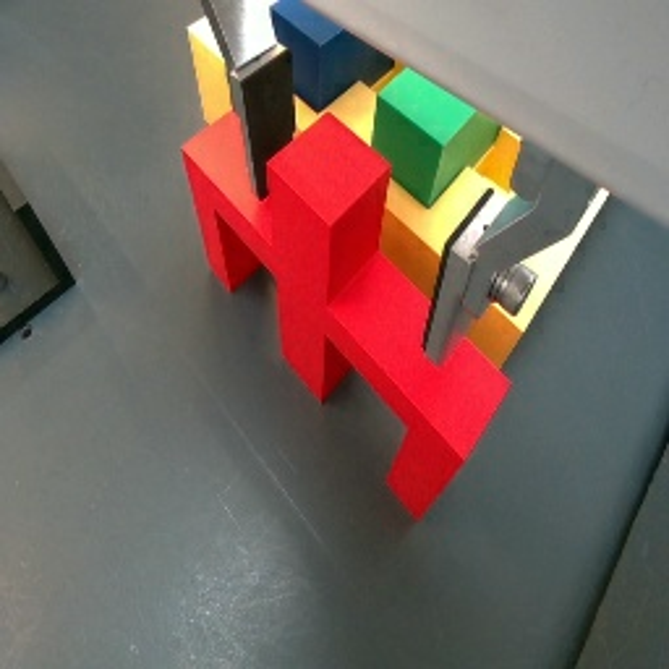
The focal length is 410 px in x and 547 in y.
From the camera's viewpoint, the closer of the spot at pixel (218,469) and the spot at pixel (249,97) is the spot at pixel (249,97).
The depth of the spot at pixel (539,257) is 0.182 m.
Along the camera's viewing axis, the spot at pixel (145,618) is 0.170 m out.
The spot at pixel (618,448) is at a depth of 0.206 m.
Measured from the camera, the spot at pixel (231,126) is 0.190 m away.
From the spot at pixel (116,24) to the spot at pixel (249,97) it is 0.264 m.
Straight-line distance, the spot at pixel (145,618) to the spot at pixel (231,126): 0.167 m.
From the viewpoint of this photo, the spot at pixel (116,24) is 0.337 m away.
